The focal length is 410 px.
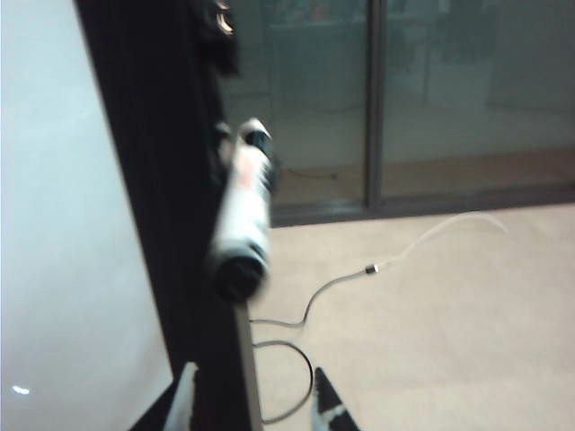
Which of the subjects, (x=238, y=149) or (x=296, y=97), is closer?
(x=238, y=149)

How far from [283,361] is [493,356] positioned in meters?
0.619

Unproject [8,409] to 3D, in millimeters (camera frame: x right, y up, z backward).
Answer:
(-148, -102, -211)

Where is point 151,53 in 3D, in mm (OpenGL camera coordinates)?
(-43, 49, -125)

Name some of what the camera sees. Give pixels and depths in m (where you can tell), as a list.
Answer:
- whiteboard (62,225)
- blurry marker pen (242,239): 0.111 m

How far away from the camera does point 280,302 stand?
1468mm

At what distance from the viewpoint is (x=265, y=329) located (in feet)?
4.427

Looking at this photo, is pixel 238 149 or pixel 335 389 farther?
pixel 335 389

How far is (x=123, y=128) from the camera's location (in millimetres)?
141

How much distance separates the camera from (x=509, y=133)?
1608 mm

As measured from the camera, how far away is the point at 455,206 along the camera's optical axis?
176.2cm

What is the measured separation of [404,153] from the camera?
1626mm

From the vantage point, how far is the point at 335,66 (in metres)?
1.467

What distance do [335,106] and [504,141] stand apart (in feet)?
2.269

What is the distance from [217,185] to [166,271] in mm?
47

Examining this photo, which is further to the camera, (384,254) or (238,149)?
(384,254)

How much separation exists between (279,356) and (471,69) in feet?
3.941

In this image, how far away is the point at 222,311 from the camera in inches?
6.60
